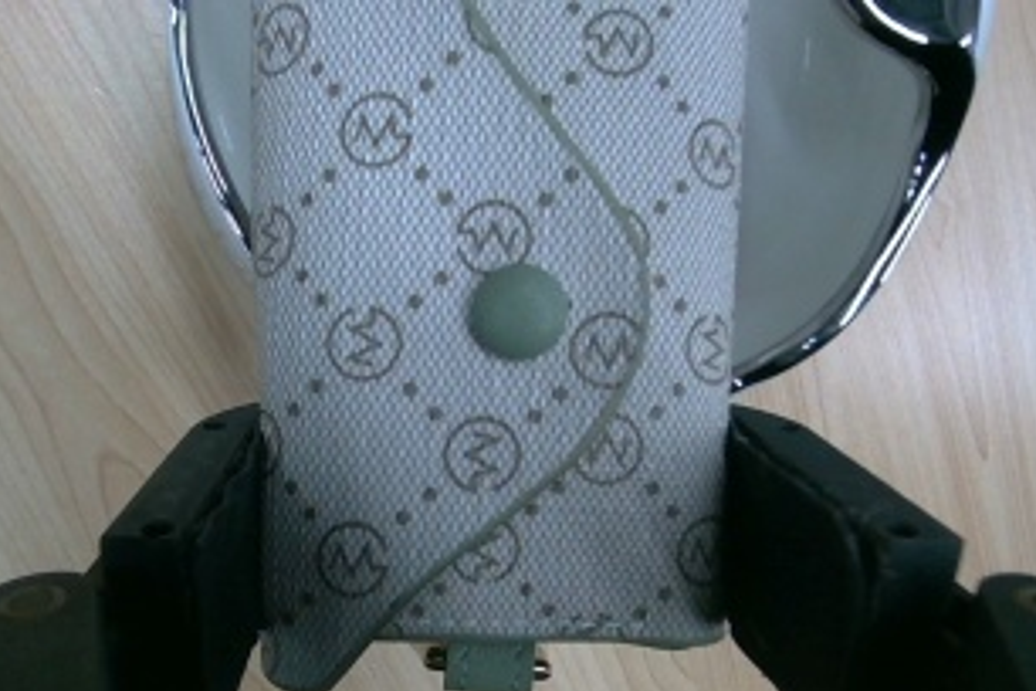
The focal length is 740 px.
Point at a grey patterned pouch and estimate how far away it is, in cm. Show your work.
Pixel: (495, 320)
Edge pixels: (265, 347), (726, 347)
Size in pixels = 726 - 265 = 461 px
True size ≈ 5.3 cm
Distance from the camera = focal length × true size / size in pixels = 740 × 5.3 / 461 = 8.5 cm
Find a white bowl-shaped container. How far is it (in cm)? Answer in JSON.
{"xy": [898, 187], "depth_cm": 11.9}
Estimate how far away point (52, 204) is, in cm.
17.4
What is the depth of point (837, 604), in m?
0.07
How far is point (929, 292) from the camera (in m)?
0.27
